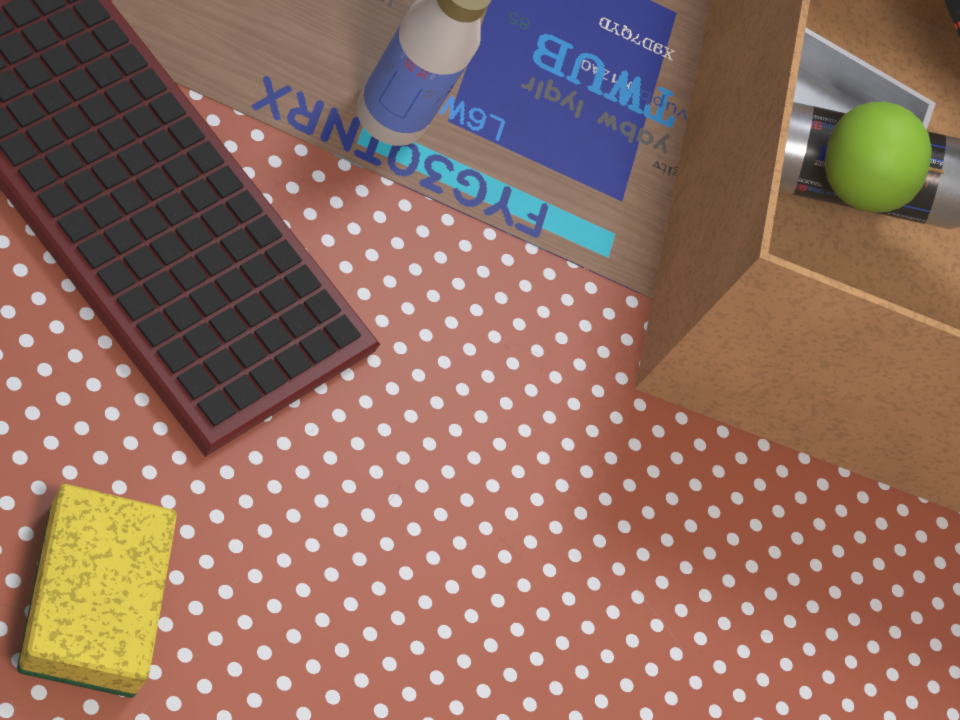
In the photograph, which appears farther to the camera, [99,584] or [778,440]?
[778,440]

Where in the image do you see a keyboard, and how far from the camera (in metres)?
[161,224], 1.358 metres

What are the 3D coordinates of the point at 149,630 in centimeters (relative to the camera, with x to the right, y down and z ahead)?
(-17.2, 14.1, 122.9)

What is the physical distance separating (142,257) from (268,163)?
0.391 ft

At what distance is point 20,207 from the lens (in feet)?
4.398

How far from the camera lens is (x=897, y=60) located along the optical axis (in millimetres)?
1644

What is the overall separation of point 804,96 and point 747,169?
0.745 ft

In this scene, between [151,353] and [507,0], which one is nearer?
[151,353]

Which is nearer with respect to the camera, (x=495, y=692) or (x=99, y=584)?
(x=99, y=584)

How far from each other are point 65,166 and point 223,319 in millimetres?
127

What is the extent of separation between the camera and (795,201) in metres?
1.554

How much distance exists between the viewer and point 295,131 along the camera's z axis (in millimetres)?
1440

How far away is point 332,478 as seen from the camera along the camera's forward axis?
134.4 cm

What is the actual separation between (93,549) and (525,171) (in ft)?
1.330

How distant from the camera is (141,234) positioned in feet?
4.440

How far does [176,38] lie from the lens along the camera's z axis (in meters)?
1.439

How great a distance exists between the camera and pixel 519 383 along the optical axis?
1.418m

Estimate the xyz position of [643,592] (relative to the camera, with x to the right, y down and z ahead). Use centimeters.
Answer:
(9.6, 13.6, 138.4)
